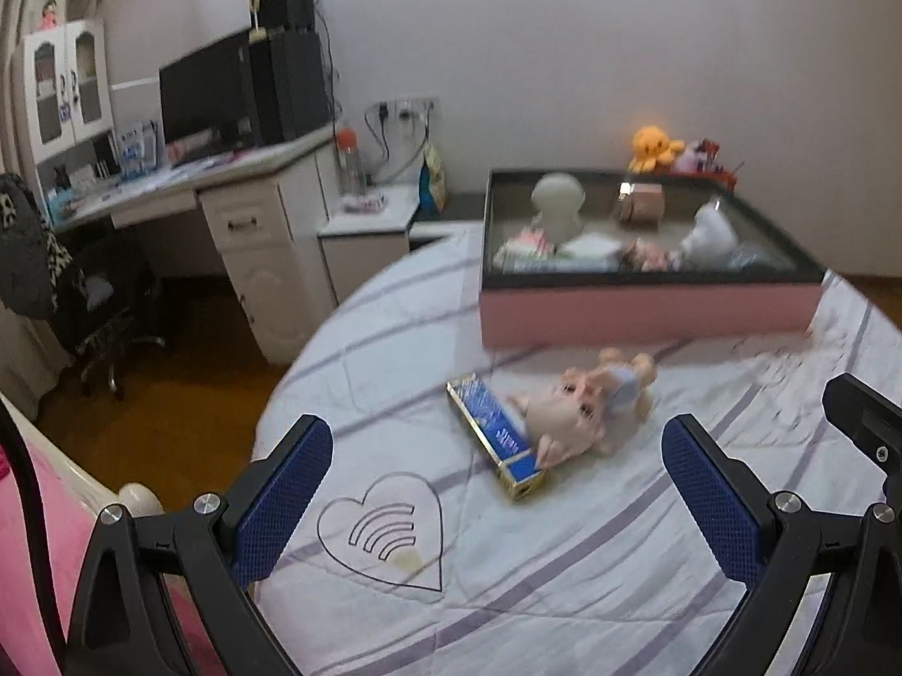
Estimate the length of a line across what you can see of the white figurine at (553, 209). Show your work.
Actual span ~ 4.0 cm
Edge pixels: (536, 209), (580, 209)
Apparent span = 580 - 536 = 44 px
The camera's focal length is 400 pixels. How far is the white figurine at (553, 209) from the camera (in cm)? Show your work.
Depth = focal length * actual span / apparent span = 400 * 4.0 / 44 = 36.4 cm
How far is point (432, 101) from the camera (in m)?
1.24
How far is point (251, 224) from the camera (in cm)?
94.1
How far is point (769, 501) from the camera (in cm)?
6.1
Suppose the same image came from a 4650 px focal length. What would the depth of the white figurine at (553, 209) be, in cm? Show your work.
Depth = focal length * actual span / apparent span = 4650 * 4.0 / 44 = 422.7 cm
